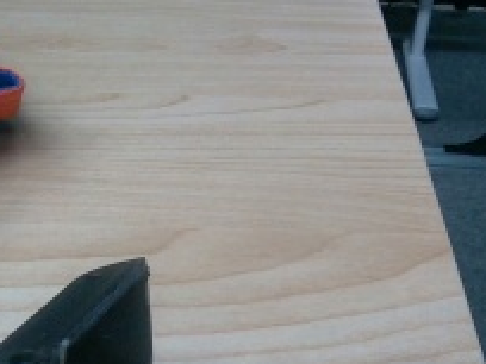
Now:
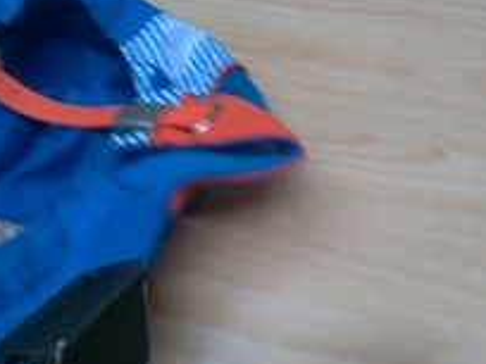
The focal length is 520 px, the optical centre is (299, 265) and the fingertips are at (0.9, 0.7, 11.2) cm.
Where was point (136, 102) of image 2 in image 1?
out of view
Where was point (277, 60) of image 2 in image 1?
[29, 50]
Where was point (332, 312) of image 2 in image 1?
[73, 226]
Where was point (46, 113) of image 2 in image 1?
out of view
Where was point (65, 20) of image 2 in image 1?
out of view
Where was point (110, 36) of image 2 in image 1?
out of view
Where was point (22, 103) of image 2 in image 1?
out of view
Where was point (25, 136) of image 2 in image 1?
out of view
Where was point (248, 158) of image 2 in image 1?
out of view
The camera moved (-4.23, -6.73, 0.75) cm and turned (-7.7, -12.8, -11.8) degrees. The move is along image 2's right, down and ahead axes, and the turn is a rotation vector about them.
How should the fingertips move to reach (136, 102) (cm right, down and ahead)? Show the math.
Match in image 1: out of view, so can't triangulate
Estimated depth ≈ 22.1 cm
Right of the camera = (x - centre x) · depth / focal length = (136 - 299) · 22.1 / 520 = -6.9 cm
Down from the camera = (y - centre y) · depth / focal length = (102 - 265) · 22.1 / 520 = -6.9 cm
From the fingertips = (right, down, depth) - fingertips = (-6.9, -6.9, 22.1) - (0.9, 0.7, 11.2) = (-7.8, -7.6, 10.9) cm
If I closed now, would that point be between the fingertips? no
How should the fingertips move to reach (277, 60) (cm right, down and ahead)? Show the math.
Match in image 1: (29, 50)
Lens distortion: small
Corrected for the turn = (29, 50) rotated by (7.7, 12.8, 11.8) degrees = (204, -56)
Shift in y = -56 - 60 = -116 px
Pixels from centre = -56 - 265 = -321 px
Depth = (focal length · move down - pixels from centre · move ahead) / shift = (520 · (-6.73) - (-321) · 0.75) / (-116) = (-3499.6 - (-240.75)) / (-116) = -3258.85 / (-116) = 28.1 cm
Right of the camera = (x - centre x) · depth / focal length = (277 - 299) · 28.1 / 520 = -1.2 cm
Down from the camera = (y - centre y) · depth / focal length = (60 - 265) · 28.1 / 520 = -11.1 cm
From the fingertips = (right, down, depth) - fingertips = (-1.2, -11.1, 28.1) - (0.9, 0.7, 11.2) = (-2.1, -11.8, 16.9) cm
If I closed now, would that point be between the fingertips? no
